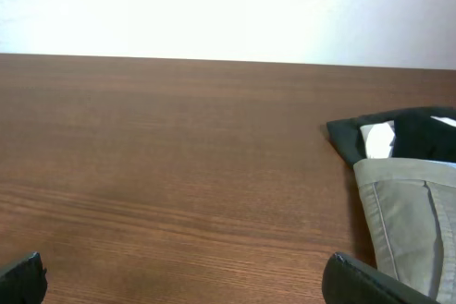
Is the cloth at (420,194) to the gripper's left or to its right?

right

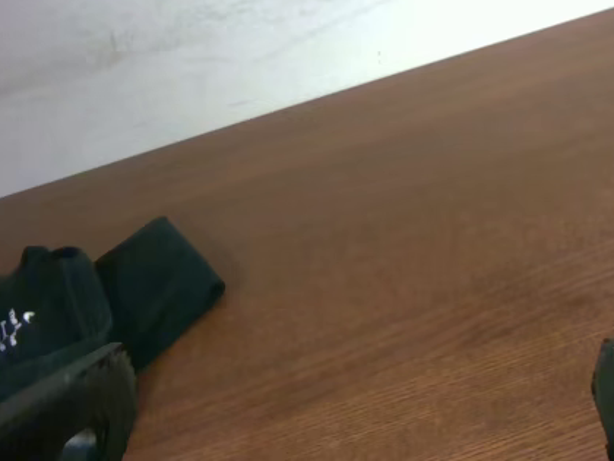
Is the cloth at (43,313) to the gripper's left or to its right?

left

